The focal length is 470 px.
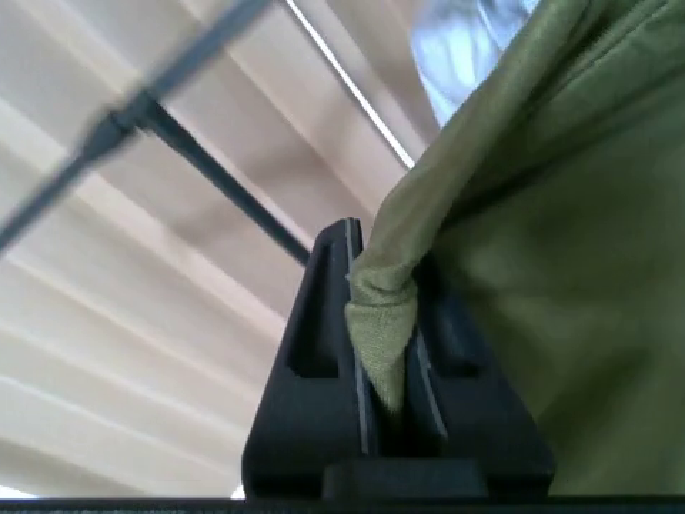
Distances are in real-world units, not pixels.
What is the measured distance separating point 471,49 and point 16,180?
70.5 centimetres

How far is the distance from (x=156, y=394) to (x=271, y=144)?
0.719 metres

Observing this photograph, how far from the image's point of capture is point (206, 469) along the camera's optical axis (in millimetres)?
1354

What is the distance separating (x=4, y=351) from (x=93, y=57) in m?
0.657

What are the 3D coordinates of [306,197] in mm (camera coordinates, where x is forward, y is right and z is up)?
(805, -66, 102)

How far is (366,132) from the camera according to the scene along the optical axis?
2.385ft

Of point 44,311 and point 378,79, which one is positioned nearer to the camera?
point 378,79

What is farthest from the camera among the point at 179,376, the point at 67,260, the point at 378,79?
the point at 179,376

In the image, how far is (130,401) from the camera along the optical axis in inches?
43.64

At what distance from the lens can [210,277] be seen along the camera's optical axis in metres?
0.902

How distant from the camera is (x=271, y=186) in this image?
0.764 meters

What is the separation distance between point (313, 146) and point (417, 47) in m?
0.274

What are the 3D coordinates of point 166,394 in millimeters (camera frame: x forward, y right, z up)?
(1115, -433, -337)

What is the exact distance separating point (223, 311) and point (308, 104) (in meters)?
0.483

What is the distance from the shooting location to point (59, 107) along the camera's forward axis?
2.115 feet

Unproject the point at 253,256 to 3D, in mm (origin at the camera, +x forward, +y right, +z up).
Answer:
(882, -173, 1)

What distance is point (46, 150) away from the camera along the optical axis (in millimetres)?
685

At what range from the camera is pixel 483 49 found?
464mm

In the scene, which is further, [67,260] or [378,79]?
[67,260]

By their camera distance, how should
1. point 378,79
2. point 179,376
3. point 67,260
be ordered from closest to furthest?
point 378,79 → point 67,260 → point 179,376

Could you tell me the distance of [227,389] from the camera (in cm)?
113.7

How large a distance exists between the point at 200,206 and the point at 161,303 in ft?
0.846
